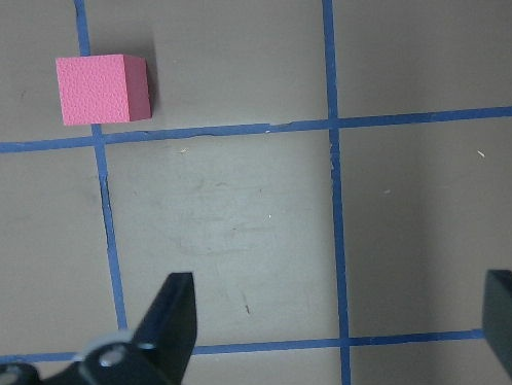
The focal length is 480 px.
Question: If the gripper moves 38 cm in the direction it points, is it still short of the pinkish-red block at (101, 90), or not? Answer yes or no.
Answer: no

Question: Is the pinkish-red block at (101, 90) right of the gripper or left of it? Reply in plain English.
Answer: To reach the pinkish-red block at (101, 90), the hand has to go left.

